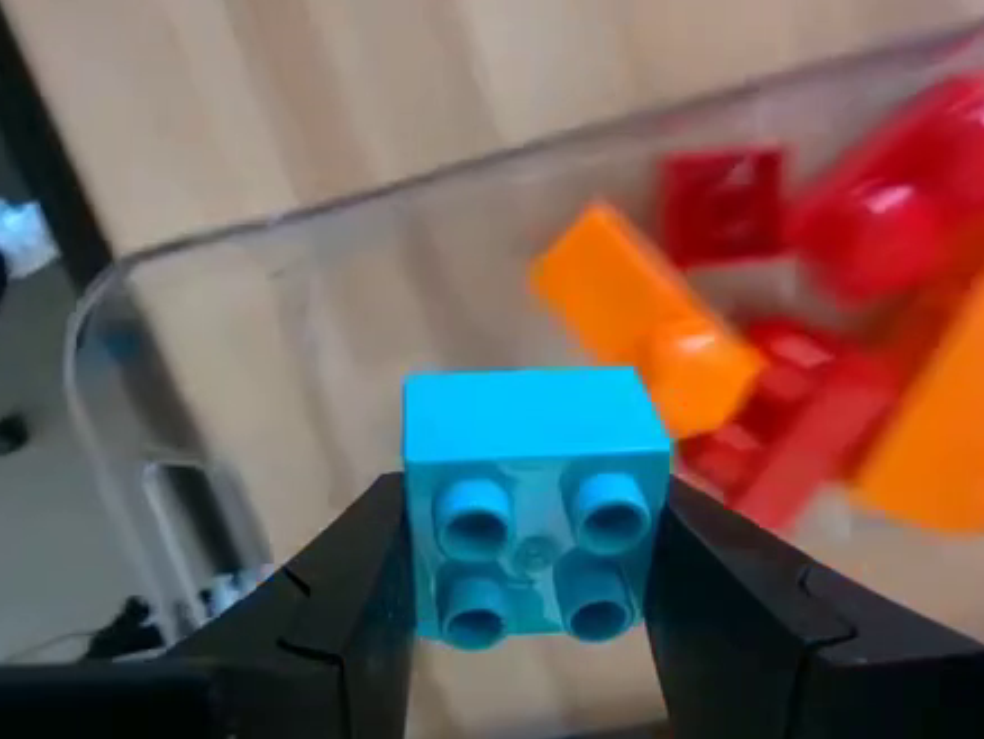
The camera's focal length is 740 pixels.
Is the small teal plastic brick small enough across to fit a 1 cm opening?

no

